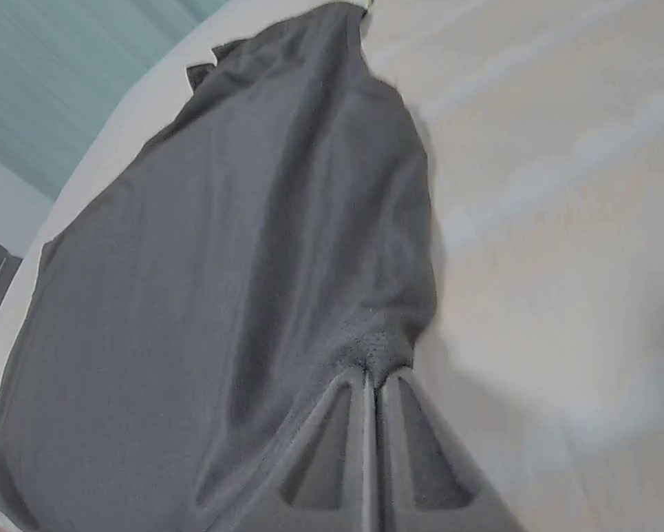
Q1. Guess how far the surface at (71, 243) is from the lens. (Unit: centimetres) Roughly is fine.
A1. 45 cm

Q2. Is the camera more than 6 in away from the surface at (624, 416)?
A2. no

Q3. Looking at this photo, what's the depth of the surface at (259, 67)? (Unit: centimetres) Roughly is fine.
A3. 32 cm

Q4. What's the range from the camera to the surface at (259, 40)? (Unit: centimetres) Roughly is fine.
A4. 34 cm

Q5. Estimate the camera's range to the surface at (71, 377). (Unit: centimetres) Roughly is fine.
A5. 26 cm

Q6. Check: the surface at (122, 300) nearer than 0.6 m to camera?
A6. yes

